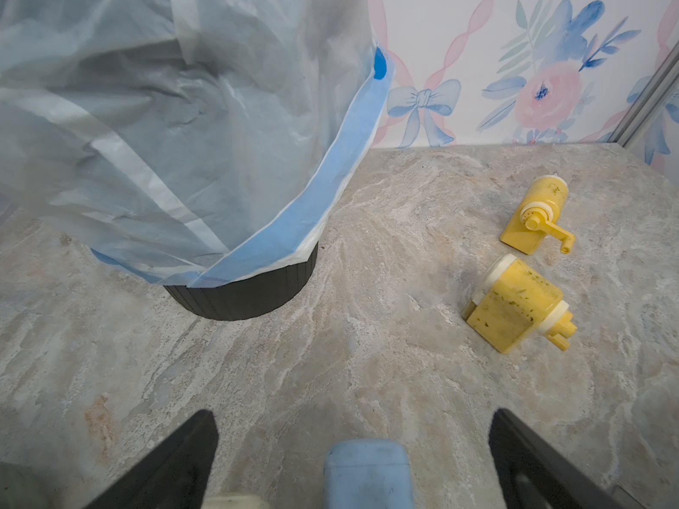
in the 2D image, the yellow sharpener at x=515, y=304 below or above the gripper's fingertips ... above
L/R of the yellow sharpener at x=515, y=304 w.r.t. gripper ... right
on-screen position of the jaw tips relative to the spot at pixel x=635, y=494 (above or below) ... above
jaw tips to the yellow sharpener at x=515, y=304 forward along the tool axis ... 16.0 centimetres
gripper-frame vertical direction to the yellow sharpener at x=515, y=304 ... down
